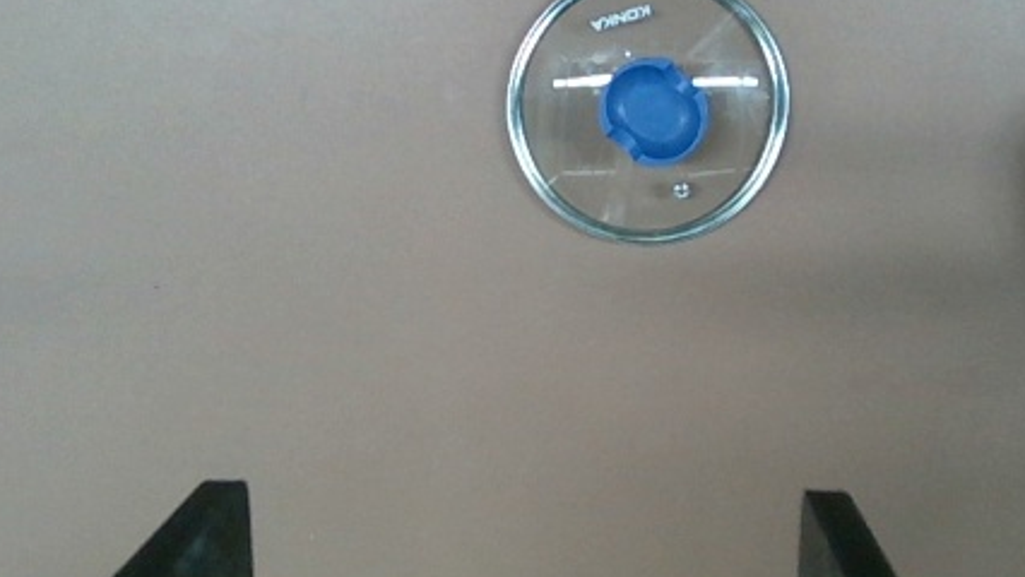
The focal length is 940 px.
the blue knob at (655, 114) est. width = 2.4 inches
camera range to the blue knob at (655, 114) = 20.5 inches
